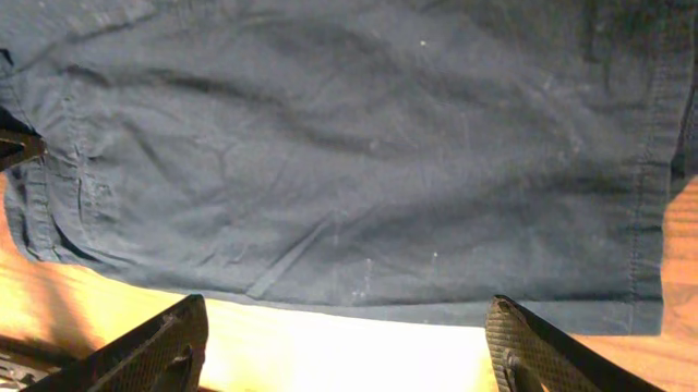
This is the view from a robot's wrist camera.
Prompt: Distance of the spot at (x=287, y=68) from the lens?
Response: 23.1 cm

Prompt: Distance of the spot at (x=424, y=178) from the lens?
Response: 23.1 cm

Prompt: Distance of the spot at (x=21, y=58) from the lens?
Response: 29.8 cm

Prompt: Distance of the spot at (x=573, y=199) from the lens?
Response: 20.8 cm

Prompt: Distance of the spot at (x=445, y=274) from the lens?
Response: 25.2 cm

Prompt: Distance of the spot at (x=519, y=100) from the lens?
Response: 19.8 cm

